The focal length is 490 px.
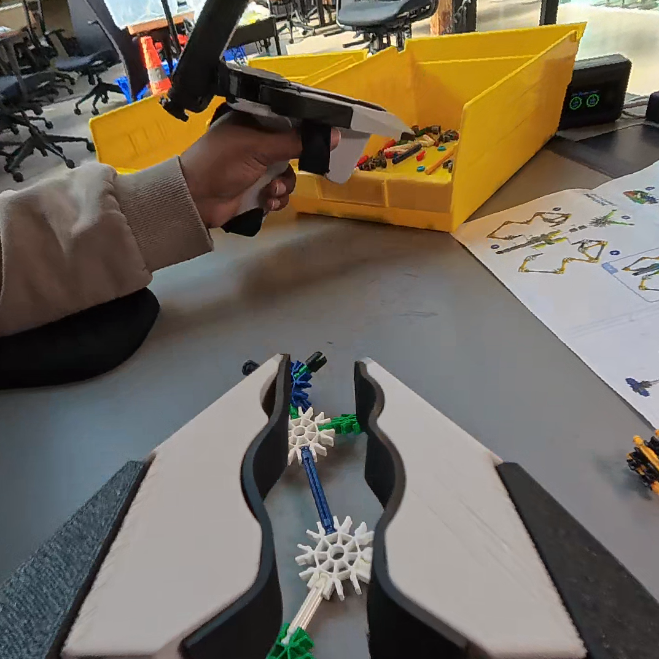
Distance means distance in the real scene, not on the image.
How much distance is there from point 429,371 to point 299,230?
10.53 inches

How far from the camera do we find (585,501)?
0.218 metres

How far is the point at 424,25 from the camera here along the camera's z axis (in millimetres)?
4946

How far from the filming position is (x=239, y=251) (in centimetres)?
51.4

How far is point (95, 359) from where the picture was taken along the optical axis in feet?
1.213

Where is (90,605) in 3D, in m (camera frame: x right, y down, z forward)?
(-0.033, 0.039, 0.063)

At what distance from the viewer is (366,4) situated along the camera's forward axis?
369.9 centimetres

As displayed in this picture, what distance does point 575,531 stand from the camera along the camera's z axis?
0.251 feet

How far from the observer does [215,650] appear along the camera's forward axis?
60mm

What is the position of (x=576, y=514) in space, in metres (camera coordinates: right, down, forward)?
(0.112, 0.086, 0.213)

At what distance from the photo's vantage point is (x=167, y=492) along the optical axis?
8.4 cm

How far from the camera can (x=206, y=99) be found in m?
0.414

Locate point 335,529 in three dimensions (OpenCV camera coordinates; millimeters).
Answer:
(3, 95, 217)
